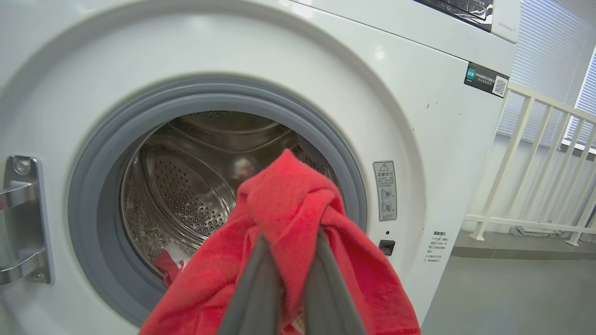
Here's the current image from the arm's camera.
whether the spot at (92,237) is farther from the viewer than the spot at (472,258)
No.
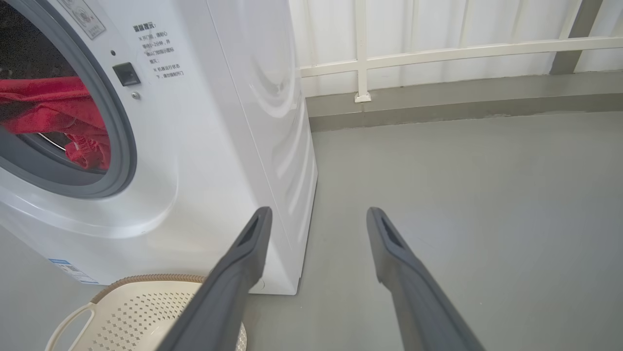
whether the spot at (76,247) is farther from the viewer than the spot at (420,151)
No.
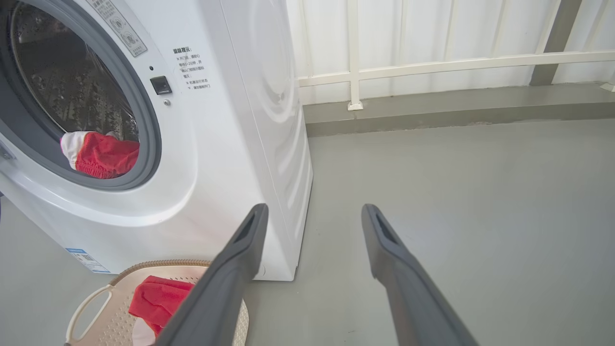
whether the spot at (96,106) is farther from the viewer than the spot at (382,99)
No.
